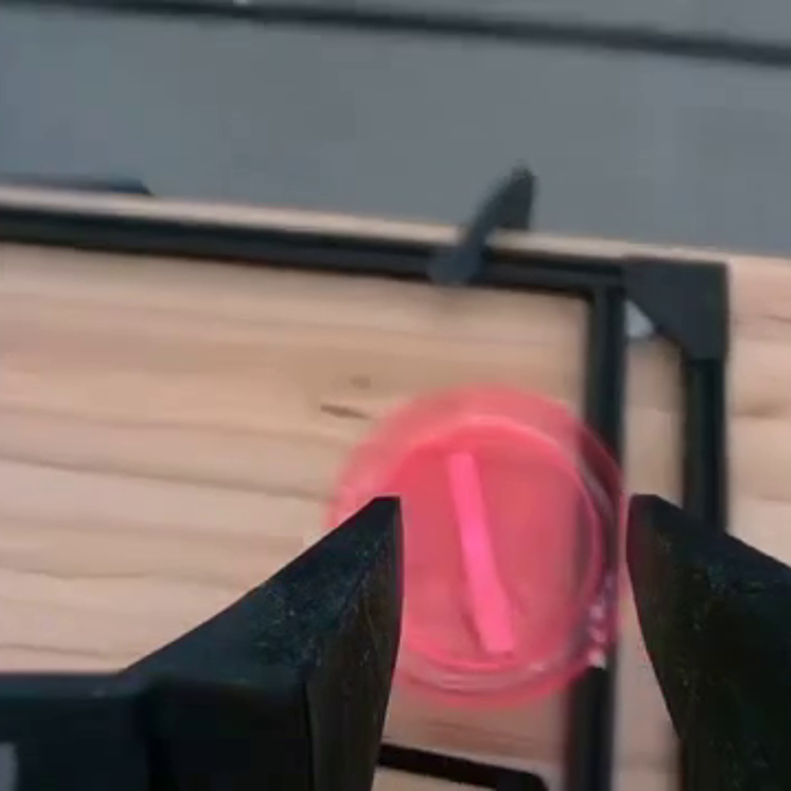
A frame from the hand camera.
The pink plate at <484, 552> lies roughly 27.5 cm from the fingertips.
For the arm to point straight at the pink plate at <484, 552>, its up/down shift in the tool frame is 15.2 cm down.
